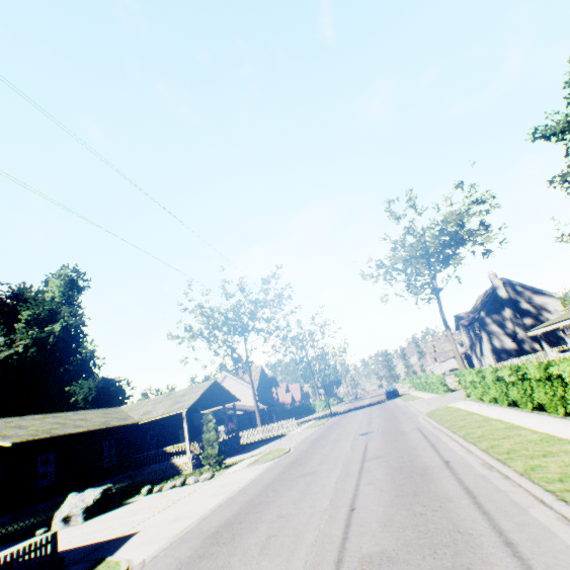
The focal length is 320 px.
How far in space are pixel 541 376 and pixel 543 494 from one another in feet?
23.0

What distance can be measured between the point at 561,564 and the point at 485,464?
499 cm

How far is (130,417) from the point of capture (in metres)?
28.4

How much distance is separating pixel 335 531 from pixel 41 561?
8.28 m

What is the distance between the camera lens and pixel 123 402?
240ft

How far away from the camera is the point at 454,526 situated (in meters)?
5.88

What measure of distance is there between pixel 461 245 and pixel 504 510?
3636 cm

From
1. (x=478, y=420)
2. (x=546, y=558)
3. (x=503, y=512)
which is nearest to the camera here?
(x=546, y=558)

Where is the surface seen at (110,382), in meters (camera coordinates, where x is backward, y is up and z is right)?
(-72.61, -20.90, -37.53)

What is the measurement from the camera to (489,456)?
8808 millimetres

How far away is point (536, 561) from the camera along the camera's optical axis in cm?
437

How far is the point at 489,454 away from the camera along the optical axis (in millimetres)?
8978

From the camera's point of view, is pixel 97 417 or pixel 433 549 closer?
pixel 433 549

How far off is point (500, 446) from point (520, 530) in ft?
16.0

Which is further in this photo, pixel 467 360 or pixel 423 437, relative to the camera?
pixel 467 360

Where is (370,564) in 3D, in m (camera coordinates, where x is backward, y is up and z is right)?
(-5.46, -4.56, 1.41)

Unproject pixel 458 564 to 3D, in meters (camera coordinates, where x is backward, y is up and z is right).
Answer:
(-4.78, -4.03, 2.52)

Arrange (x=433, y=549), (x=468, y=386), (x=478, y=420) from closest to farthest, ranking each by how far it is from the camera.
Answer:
(x=433, y=549) → (x=478, y=420) → (x=468, y=386)

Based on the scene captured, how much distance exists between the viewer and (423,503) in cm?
725

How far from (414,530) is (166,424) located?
30.8m

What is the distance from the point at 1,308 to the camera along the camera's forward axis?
3896 cm

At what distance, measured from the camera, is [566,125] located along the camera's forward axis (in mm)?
45344

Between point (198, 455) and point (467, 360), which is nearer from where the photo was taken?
point (198, 455)
